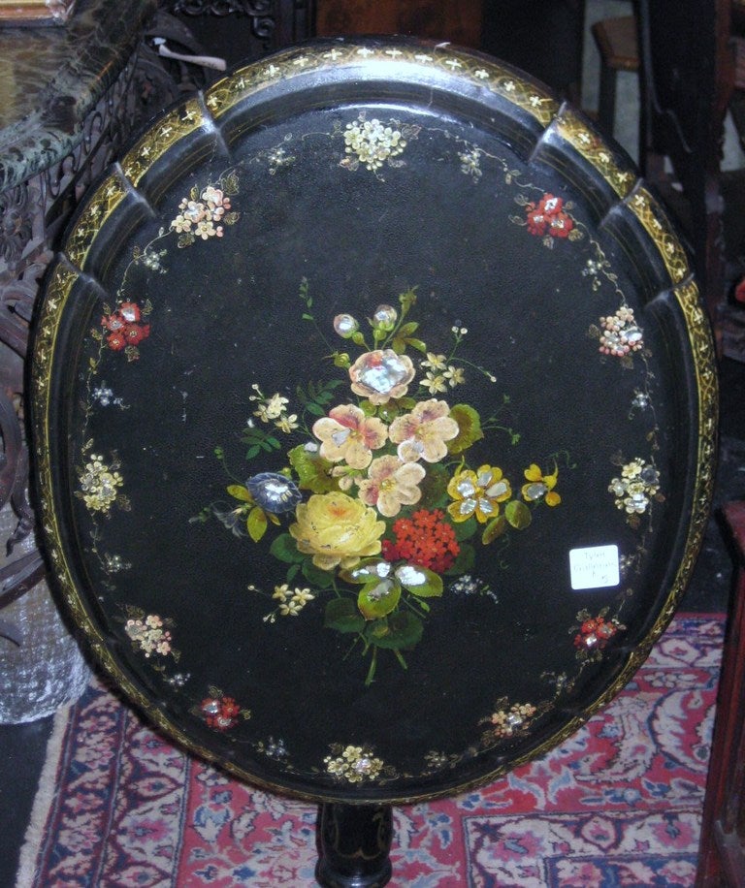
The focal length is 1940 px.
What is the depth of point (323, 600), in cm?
178.3
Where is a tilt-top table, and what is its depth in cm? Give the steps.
Pixel: (371, 429)
Opposite edges: (359, 883), (376, 40)
Apparent size = sqrt((376 - 359)**2 + (883 - 40)**2) = 843 px
Real size ~ 75.0 cm
Distance from the camera = focal length * real size / apparent size = 1940 * 75.0 / 843 = 172.6 cm
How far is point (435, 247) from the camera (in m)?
1.657
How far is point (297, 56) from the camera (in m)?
1.624
